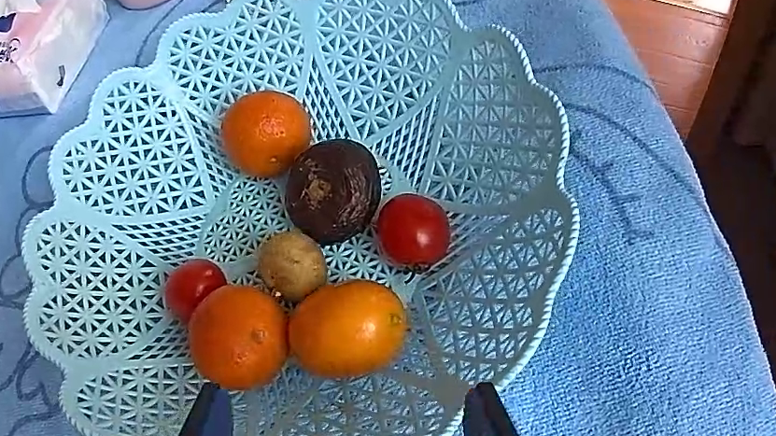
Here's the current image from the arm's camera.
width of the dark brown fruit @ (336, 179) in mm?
~40 mm
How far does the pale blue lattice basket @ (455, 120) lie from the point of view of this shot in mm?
~231 mm
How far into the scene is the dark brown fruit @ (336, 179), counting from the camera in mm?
~222 mm
